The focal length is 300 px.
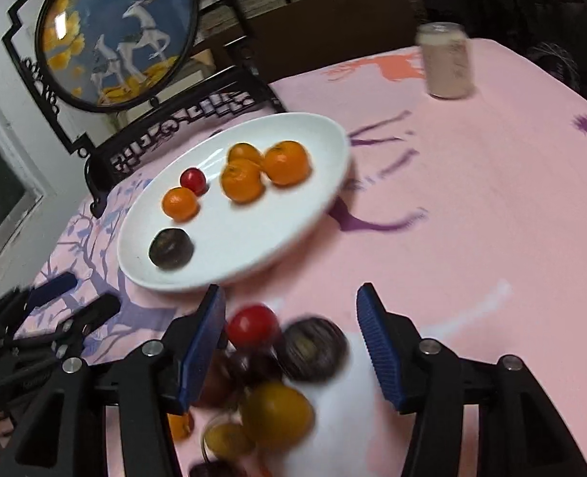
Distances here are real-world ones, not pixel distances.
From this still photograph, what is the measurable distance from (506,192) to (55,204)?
5.046ft

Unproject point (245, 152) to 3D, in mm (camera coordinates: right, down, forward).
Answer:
(-50, -89, 296)

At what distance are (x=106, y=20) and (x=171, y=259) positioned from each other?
425 millimetres

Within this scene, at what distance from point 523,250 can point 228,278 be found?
198mm

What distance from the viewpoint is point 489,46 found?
1.205 ft

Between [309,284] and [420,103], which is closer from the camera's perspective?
[309,284]

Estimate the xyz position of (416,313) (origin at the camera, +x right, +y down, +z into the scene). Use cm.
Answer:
(7.2, 4.5, 16.1)

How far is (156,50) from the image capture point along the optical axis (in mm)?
375

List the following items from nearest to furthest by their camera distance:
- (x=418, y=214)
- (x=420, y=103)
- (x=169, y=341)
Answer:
(x=169, y=341) < (x=418, y=214) < (x=420, y=103)

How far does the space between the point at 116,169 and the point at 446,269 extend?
568 mm

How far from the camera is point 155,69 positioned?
1.297 ft

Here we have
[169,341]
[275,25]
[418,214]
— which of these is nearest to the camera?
[169,341]

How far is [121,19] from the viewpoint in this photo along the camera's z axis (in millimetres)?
319

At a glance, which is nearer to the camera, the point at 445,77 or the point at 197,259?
the point at 197,259

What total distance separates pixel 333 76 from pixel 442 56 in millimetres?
251

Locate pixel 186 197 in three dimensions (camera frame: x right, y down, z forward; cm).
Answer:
(-11.1, -4.1, 29.2)

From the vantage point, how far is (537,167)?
180 mm

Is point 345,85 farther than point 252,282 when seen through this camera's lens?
Yes

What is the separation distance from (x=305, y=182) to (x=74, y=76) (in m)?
0.452

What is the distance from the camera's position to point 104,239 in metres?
0.380

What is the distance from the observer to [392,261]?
192 mm

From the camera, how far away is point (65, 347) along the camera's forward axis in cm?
12.2

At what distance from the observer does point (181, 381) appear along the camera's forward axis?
0.069 meters
